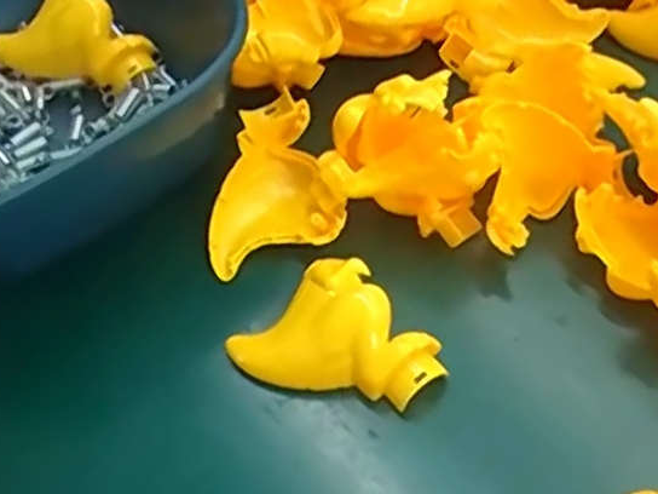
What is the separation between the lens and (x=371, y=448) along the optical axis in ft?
0.977

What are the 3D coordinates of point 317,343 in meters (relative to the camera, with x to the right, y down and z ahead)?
(-0.004, 0.034, 0.303)

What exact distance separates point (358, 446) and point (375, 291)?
0.180ft

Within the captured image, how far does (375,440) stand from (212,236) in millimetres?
108

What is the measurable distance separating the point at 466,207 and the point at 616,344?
0.259ft

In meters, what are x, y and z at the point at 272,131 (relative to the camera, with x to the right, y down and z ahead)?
(-0.024, -0.049, 0.361)

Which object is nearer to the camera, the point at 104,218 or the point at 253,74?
the point at 104,218

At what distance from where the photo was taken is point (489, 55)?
0.378 m

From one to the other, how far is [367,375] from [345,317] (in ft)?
0.071

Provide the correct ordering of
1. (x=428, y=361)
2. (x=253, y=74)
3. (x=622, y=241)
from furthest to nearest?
(x=253, y=74), (x=622, y=241), (x=428, y=361)

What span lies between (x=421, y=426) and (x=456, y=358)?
3.1 cm

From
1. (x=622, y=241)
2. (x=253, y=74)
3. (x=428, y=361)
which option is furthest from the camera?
(x=253, y=74)

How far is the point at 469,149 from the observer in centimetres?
30.6

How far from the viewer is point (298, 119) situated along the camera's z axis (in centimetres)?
35.0

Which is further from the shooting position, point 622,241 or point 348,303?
point 622,241

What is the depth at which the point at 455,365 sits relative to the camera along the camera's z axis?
318mm

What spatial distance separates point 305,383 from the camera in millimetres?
309

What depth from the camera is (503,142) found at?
31.7 cm

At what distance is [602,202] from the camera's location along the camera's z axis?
0.333m

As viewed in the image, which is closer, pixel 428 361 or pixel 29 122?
pixel 428 361

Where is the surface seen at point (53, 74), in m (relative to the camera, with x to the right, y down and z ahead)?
(-0.131, -0.082, 0.401)

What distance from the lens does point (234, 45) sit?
1.023 feet

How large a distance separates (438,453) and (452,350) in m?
0.042
